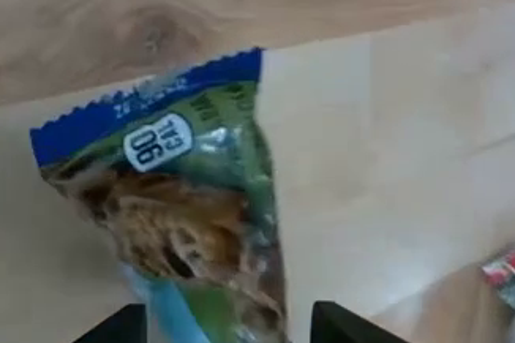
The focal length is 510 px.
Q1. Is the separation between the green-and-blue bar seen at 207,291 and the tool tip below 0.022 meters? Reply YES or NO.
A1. YES.

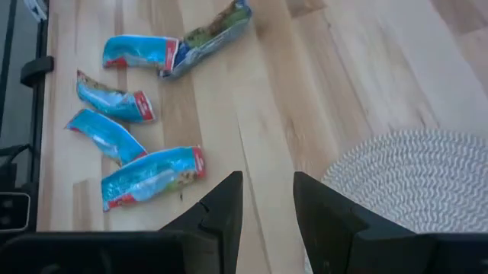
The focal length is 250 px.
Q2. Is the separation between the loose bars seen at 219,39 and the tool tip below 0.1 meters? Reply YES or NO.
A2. NO.

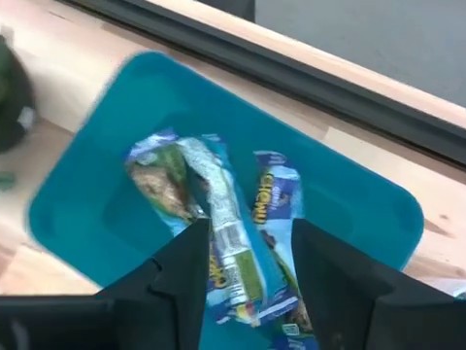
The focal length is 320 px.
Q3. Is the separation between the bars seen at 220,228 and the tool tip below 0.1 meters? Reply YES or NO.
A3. YES.

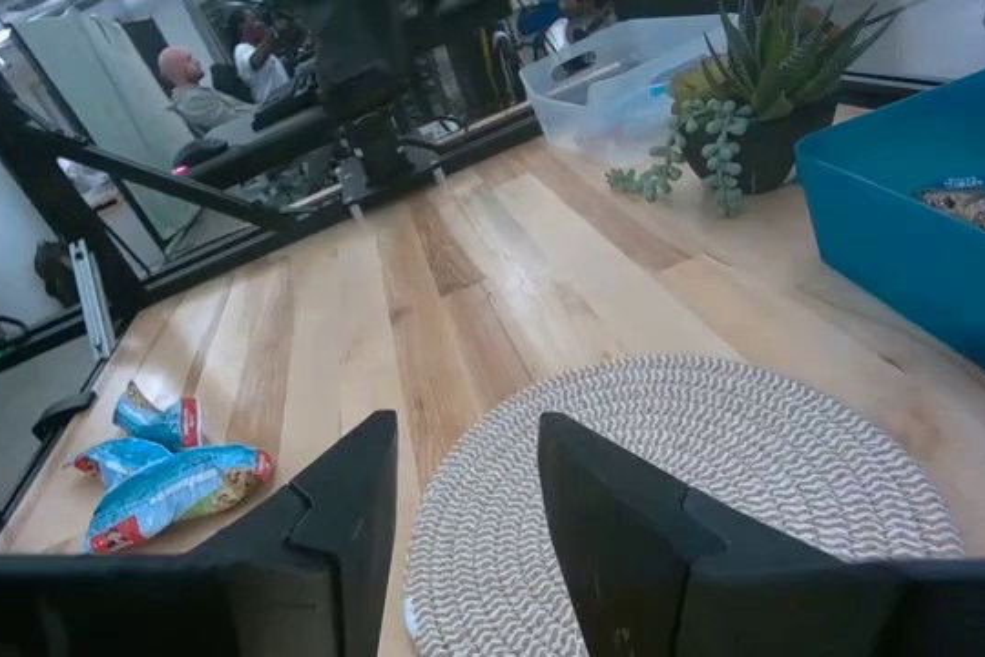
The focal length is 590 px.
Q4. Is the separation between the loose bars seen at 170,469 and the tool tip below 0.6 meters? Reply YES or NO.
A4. YES.

